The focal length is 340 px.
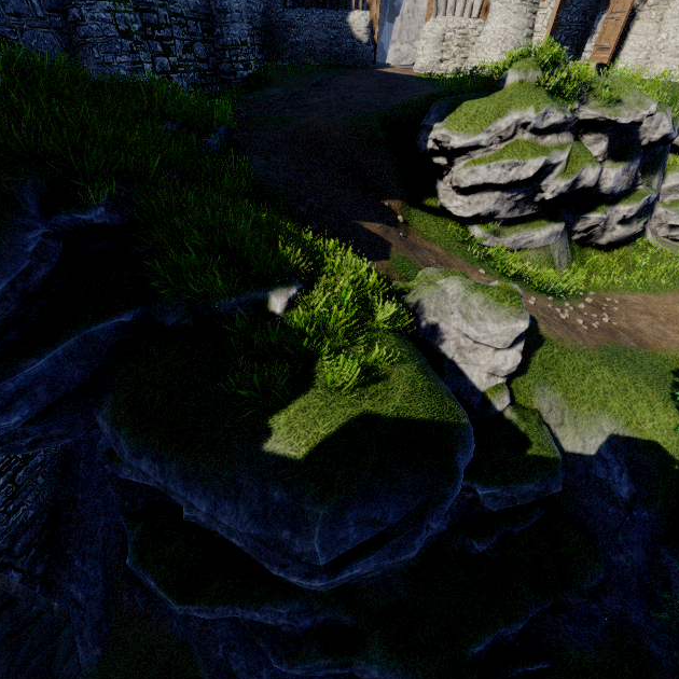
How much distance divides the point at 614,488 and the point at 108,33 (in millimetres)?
22314

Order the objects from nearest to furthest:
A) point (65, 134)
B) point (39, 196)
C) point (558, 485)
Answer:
point (39, 196) → point (65, 134) → point (558, 485)

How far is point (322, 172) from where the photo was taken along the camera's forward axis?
13.1 m

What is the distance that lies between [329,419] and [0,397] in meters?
5.14

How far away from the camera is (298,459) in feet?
15.7

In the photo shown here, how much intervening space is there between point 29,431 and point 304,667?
799 centimetres

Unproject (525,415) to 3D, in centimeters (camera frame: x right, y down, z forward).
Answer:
(528, 217, 977)

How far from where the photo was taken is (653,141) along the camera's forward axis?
687 inches

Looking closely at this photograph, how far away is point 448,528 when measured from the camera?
352 inches

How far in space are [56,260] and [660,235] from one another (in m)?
30.5

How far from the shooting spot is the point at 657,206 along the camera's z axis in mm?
21635

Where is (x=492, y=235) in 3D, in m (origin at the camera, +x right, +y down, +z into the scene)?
(6.86, -4.65, 15.50)

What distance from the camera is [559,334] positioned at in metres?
12.0

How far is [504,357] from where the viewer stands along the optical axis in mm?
8996

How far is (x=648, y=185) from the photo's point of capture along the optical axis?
2044 centimetres

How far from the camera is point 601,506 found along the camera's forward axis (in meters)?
10.4

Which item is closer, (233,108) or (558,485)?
(558,485)

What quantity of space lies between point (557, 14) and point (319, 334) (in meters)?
26.5

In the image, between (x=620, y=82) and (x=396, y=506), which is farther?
(x=620, y=82)

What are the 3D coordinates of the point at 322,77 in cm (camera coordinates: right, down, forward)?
(-103, -1634, 2159)

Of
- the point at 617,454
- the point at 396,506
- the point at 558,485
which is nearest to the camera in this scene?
the point at 396,506

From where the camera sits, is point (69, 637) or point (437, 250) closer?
point (69, 637)

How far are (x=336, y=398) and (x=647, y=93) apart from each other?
23219 millimetres
